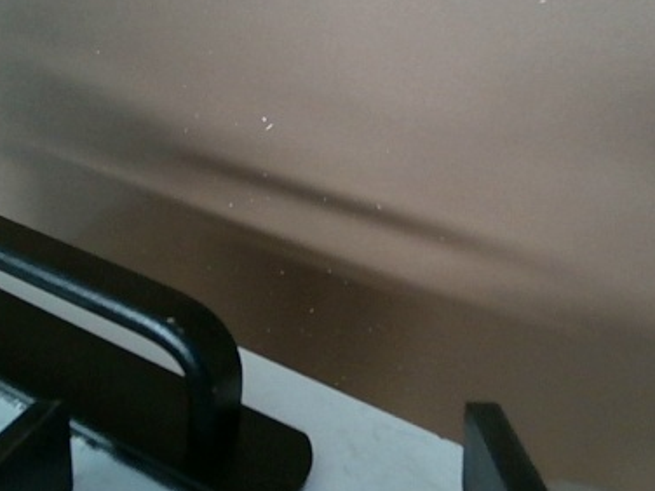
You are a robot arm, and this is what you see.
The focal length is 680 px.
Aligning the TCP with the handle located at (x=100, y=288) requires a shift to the left.
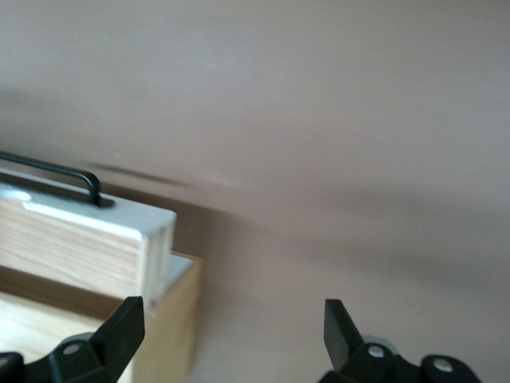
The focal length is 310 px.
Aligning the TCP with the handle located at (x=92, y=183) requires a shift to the left.
